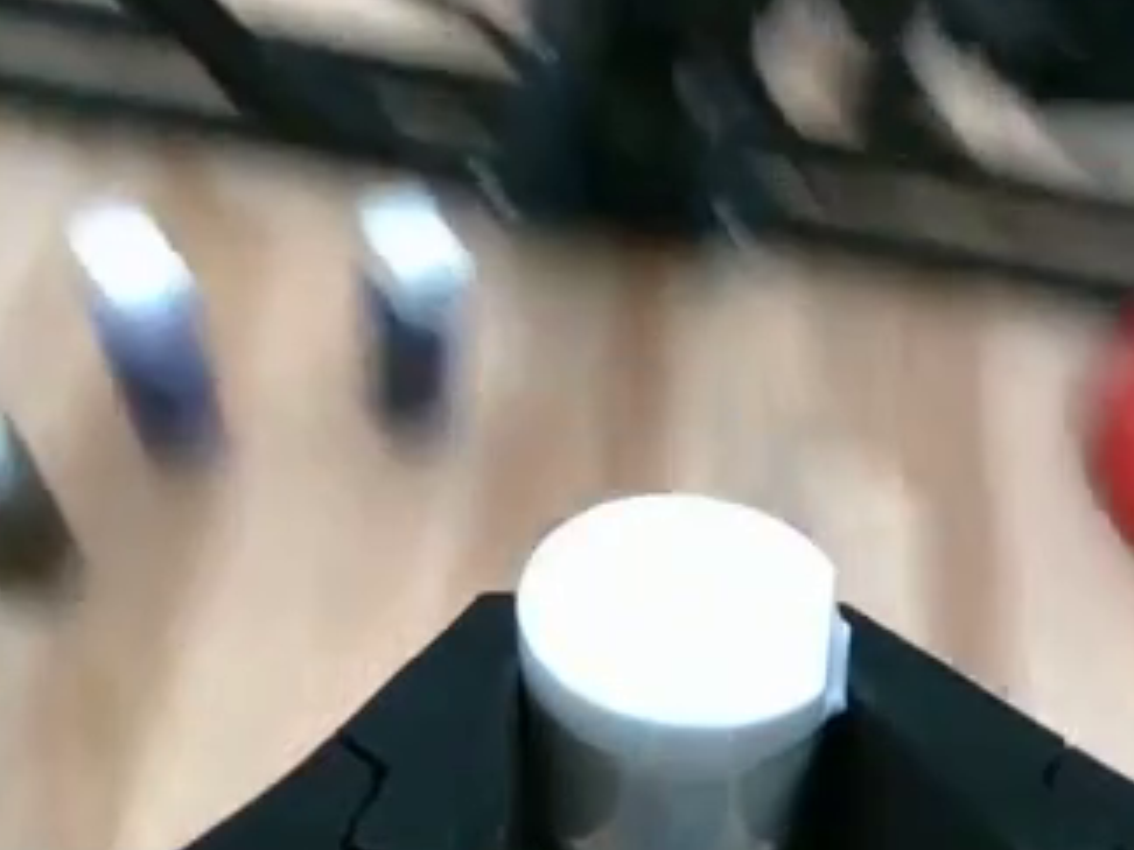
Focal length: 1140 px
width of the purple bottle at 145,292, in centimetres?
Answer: 3.3 centimetres
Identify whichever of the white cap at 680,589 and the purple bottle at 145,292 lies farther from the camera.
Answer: the purple bottle
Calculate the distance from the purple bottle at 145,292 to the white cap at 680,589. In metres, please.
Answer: 0.299 metres
